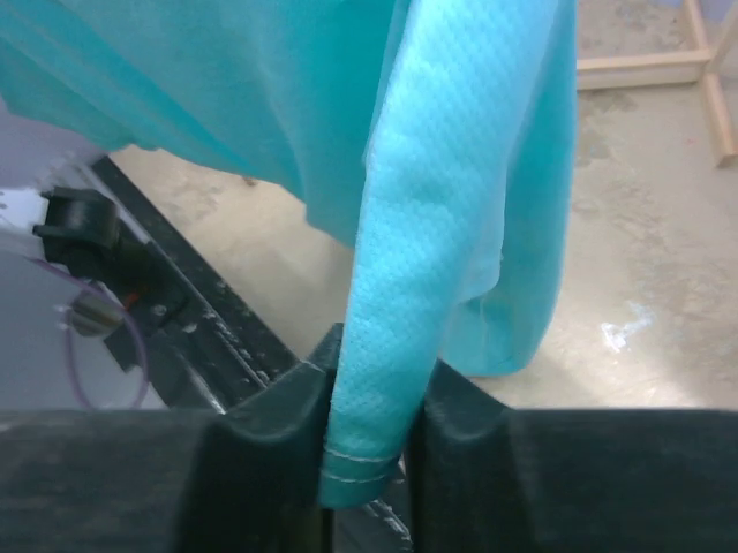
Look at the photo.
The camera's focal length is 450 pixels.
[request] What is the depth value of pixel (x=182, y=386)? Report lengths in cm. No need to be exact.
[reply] 53
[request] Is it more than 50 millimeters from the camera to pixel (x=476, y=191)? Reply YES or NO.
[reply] YES
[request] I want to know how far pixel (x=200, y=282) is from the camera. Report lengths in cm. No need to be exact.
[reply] 59
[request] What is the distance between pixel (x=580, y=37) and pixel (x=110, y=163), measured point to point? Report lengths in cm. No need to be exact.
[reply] 74
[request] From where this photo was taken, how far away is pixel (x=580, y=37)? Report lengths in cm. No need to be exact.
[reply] 64
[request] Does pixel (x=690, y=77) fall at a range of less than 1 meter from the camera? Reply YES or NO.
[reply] YES
